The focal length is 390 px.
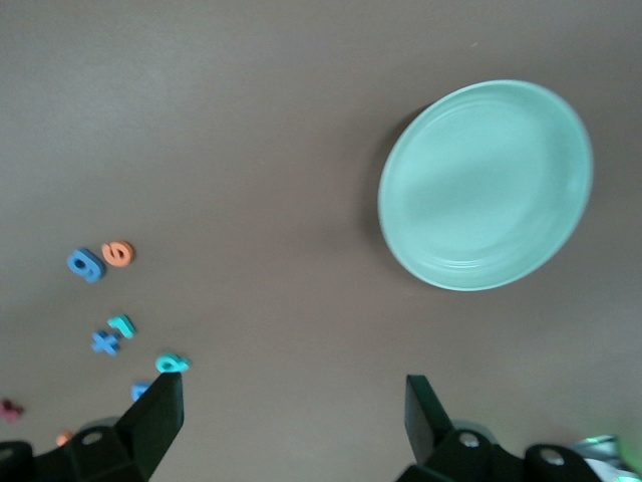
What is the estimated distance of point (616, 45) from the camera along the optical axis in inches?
13.31

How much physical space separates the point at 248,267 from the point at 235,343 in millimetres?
97

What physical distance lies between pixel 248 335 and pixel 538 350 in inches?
13.49

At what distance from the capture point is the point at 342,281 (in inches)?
16.24

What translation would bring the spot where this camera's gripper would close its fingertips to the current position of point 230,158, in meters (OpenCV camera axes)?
(-0.075, -0.138, 0.195)

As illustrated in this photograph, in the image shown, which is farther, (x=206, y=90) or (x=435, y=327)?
(x=435, y=327)

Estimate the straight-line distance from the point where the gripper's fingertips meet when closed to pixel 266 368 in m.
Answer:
0.305

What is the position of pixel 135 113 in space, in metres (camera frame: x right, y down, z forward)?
(-0.166, -0.113, 0.340)

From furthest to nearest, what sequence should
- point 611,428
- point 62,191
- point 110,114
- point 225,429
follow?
point 611,428 > point 225,429 > point 62,191 > point 110,114

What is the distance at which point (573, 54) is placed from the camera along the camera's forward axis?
33.9cm

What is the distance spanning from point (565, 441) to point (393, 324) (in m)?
0.318

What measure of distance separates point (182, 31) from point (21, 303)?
32.2 cm

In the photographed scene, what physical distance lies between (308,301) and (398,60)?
25.1cm

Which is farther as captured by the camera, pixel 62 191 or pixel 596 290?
pixel 596 290

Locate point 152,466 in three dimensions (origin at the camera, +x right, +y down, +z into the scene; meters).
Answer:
(-0.054, 0.071, 0.122)

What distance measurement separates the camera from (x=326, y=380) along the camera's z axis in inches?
18.19

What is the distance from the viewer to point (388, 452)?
1.686 feet

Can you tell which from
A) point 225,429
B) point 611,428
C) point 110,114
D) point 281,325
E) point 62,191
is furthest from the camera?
point 611,428

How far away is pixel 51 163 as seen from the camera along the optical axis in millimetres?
352

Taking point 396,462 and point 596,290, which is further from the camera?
point 396,462

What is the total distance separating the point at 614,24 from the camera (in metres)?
0.332

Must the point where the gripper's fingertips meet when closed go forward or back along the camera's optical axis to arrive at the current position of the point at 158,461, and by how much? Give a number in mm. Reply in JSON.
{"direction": "back", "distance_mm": 38}

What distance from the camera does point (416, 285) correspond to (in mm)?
418

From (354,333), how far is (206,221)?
0.666 feet

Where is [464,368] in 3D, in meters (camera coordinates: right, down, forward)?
(0.170, 0.151, 0.465)

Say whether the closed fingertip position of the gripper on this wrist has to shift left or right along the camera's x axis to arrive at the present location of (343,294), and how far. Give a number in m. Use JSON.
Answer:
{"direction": "right", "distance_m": 0.032}

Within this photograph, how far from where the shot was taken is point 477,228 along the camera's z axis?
1.287 ft
